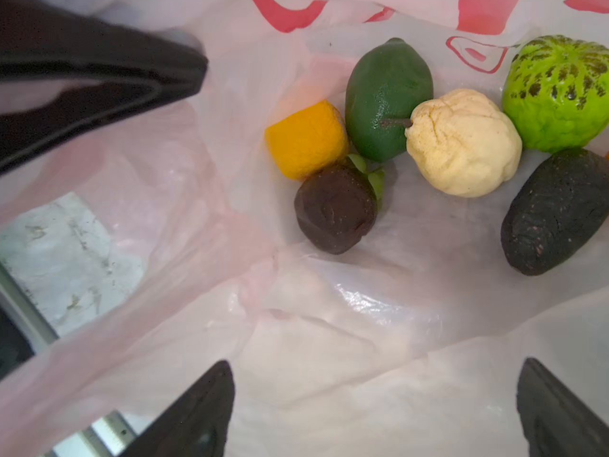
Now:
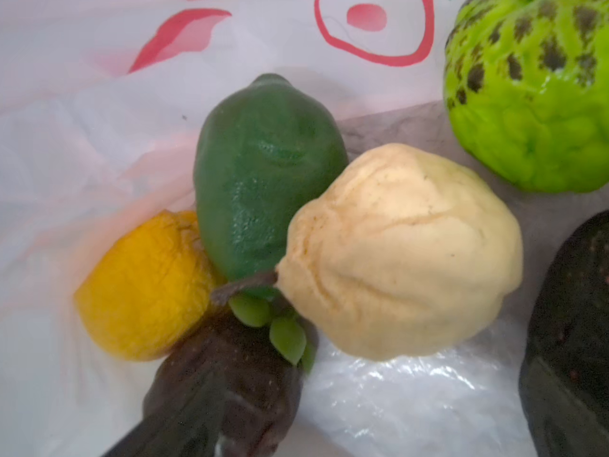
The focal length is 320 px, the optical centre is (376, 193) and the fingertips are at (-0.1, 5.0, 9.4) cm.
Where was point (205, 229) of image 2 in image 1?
[356, 110]
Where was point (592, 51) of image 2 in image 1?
[586, 96]
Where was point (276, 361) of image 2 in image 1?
[371, 192]
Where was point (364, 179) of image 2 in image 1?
[461, 96]
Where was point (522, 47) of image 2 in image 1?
[560, 84]
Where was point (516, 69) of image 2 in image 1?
[555, 93]
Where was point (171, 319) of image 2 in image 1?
[326, 153]
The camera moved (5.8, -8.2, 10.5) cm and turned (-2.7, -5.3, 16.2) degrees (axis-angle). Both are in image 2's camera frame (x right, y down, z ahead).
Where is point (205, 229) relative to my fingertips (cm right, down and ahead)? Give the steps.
Match in image 1: (356, 110)
Lens distortion: small
Corrected for the turn = (356, 110) rotated by (2.7, 5.3, -16.2) degrees = (361, 99)
Shift in x = 361 − 205 = 156 px
Pixels from centre = 361 − 376 = -15 px
Depth = (focal length × move right − pixels from centre × move ahead) ÷ shift = (320 × 5.8 − (-15) × 10.5) ÷ 156 = (1856 − (-157.5)) ÷ 156 = 2013.5 ÷ 156 = 12.9 cm
Right of the camera = (x − centre x) × depth ÷ focal length = (205 − 376) × 12.9 ÷ 320 = -6.9 cm
Down from the camera = (y − centre y) × depth ÷ focal length = (229 − 193) × 12.9 ÷ 320 = 1.5 cm
Offset = (right, down, depth) − fingertips = (-6.9, 1.5, 12.9) − (-0.1, 5.0, 9.4) = (-6.8, -3.5, 3.5) cm
Between the fingers? no
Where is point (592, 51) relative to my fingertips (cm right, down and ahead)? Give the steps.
Match in image 1: (586, 96)
Lens distortion: small, but non-square pixels can throw off triangulation
Estimated depth ≈ 8.1 cm
Right of the camera ≈ 5.5 cm
Down from the camera ≈ -3.4 cm
Offset = (right, down, depth) − fingertips = (5.5, -3.4, 8.1) − (-0.1, 5.0, 9.4) = (5.6, -8.4, -1.3) cm
Between the fingers? no
